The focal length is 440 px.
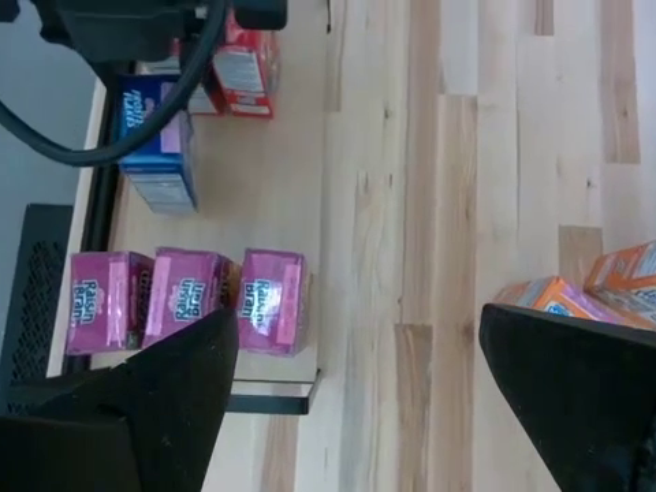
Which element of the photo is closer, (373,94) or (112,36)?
(112,36)

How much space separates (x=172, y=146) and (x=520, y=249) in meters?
0.364

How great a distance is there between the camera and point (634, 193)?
48.9cm

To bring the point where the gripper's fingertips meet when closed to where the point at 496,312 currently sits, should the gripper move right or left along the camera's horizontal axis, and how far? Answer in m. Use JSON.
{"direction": "right", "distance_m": 0.030}

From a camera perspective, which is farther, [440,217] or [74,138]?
[74,138]

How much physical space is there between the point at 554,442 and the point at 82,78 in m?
1.698

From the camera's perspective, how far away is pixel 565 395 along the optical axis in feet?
0.248

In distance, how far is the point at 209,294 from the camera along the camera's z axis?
31.8 cm

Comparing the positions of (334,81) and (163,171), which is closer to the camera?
(163,171)

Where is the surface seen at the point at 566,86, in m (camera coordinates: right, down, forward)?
(0.274, -0.183, 0.514)

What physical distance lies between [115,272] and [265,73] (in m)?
0.225

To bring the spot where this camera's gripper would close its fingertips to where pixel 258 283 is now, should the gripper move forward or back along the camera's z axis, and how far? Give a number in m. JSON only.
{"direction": "forward", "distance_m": 0.204}

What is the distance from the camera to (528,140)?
50.2 cm

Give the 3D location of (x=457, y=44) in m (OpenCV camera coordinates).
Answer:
(0.152, -0.238, 0.526)

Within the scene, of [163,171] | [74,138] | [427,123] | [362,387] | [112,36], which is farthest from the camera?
[74,138]

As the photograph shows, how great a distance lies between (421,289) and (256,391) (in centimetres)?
20.4

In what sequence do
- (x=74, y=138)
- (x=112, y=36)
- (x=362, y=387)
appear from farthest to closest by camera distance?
(x=74, y=138) → (x=362, y=387) → (x=112, y=36)

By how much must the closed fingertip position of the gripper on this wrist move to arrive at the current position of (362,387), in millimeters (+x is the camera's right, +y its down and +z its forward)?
(28, 125, 345)

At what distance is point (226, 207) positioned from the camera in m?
0.470

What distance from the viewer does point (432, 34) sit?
1.732 ft

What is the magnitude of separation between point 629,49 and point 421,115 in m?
0.257

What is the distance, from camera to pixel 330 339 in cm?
46.4

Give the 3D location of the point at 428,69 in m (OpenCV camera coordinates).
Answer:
(0.117, -0.207, 0.520)

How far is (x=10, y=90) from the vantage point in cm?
142.1

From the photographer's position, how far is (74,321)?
0.309m

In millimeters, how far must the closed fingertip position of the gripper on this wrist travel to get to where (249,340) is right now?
214

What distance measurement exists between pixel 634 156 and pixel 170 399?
0.576 metres
